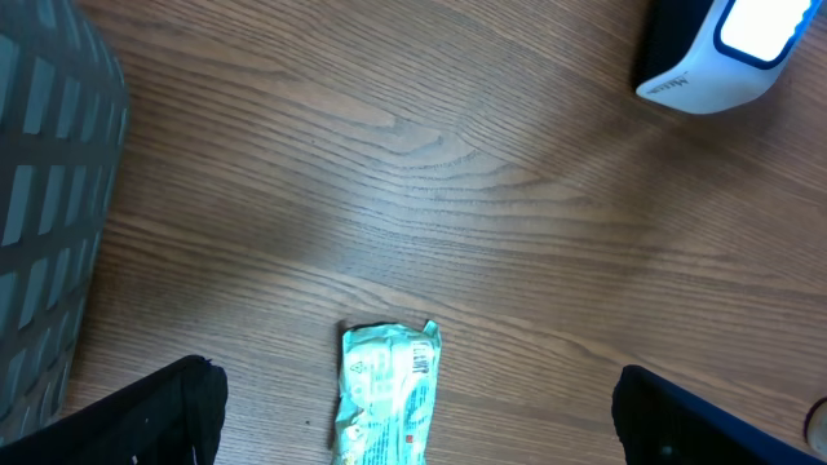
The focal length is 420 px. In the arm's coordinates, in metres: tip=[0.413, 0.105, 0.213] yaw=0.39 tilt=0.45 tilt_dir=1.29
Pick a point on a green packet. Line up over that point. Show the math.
Green packet: at (389, 373)
Going straight down, the gripper lands at: (326, 249)
Gap right in the picture: about 0.042 m
Gap up in the picture: about -0.090 m
Picture right, in the arm's axes = (cos(yaw), sin(yaw)) = (cos(0.39), sin(0.39)) = (0.925, 0.380)
Picture up, in the arm's axes = (-sin(yaw), cos(yaw)) = (-0.380, 0.925)
Move = gap right * picture right + gap up * picture up = 0.042 * (0.925, 0.380) + (-0.090) * (-0.380, 0.925) = (0.073, -0.067) m
Goal = tip + move = (0.413, 0.105) + (0.073, -0.067) = (0.486, 0.038) m
Length of the move = sqrt(0.073^2 + (-0.067)^2) = 0.099 m
Lined up before moving (within 0.02 m)? 0.099 >= 0.02, so no
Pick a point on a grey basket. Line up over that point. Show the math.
Grey basket: at (65, 101)
Going straight down, the gripper lands at: (326, 249)
Gap right in the picture: about -0.105 m
Gap up in the picture: about 0.076 m
Picture right, in the arm's axes = (cos(yaw), sin(yaw)) = (cos(0.39), sin(0.39)) = (0.925, 0.380)
Picture up, in the arm's axes = (-sin(yaw), cos(yaw)) = (-0.380, 0.925)
Move = gap right * picture right + gap up * picture up = -0.105 * (0.925, 0.380) + 0.076 * (-0.380, 0.925) = (-0.126, 0.030) m
Goal = tip + move = (0.413, 0.105) + (-0.126, 0.030) = (0.287, 0.135) m
Length of the move = sqrt((-0.126)^2 + 0.030^2) = 0.130 m
Lined up before moving (within 0.02 m)? 0.130 >= 0.02, so no
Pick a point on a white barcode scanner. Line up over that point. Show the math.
White barcode scanner: at (719, 44)
Going straight down, the gripper lands at: (326, 249)
Gap right in the picture: about 0.274 m
Gap up in the picture: about 0.150 m
Picture right, in the arm's axes = (cos(yaw), sin(yaw)) = (cos(0.39), sin(0.39)) = (0.925, 0.380)
Picture up, in the arm's axes = (-sin(yaw), cos(yaw)) = (-0.380, 0.925)
Move = gap right * picture right + gap up * picture up = 0.274 * (0.925, 0.380) + 0.150 * (-0.380, 0.925) = (0.196, 0.243) m
Goal = tip + move = (0.413, 0.105) + (0.196, 0.243) = (0.609, 0.348) m
Length of the move = sqrt(0.196^2 + 0.243^2) = 0.312 m
Lined up before moving (within 0.02 m)? 0.312 >= 0.02, so no
